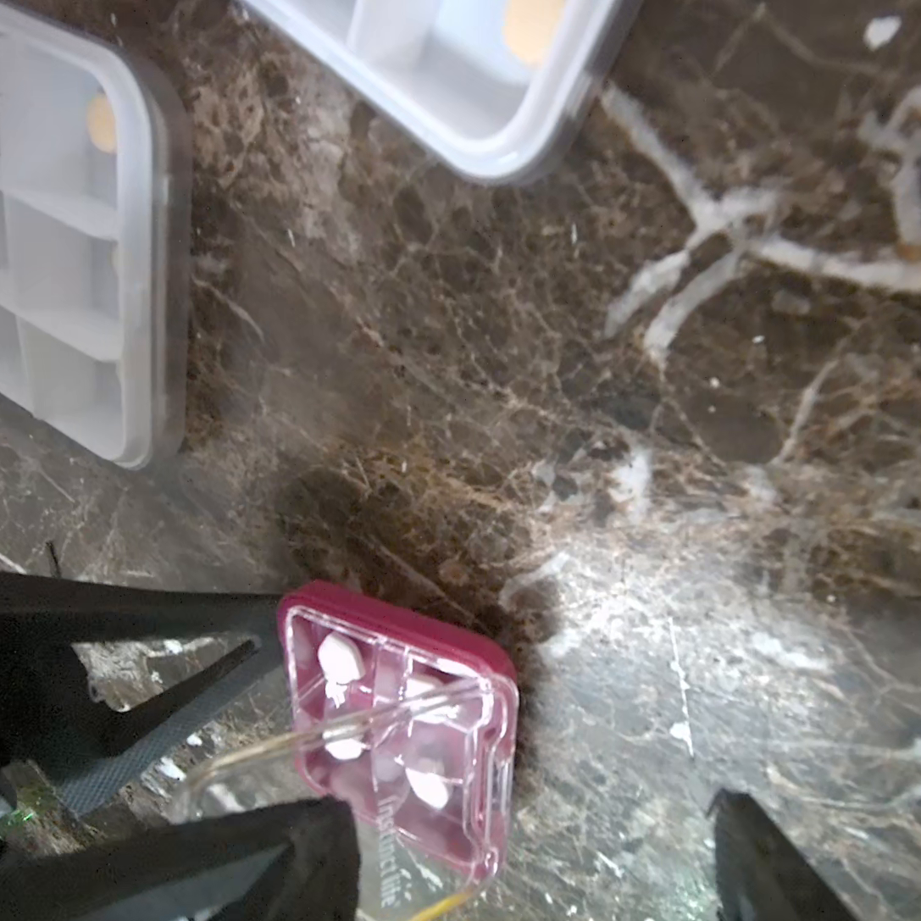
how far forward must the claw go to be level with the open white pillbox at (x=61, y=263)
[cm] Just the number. 9.4
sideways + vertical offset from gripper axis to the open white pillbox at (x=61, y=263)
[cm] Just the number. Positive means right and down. (-12.4, -7.4)
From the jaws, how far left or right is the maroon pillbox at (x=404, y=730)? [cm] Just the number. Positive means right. -3.3
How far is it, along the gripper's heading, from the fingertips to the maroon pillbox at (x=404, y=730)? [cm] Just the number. 3.9
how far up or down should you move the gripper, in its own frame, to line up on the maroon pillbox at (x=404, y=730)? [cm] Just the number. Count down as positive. 2.1
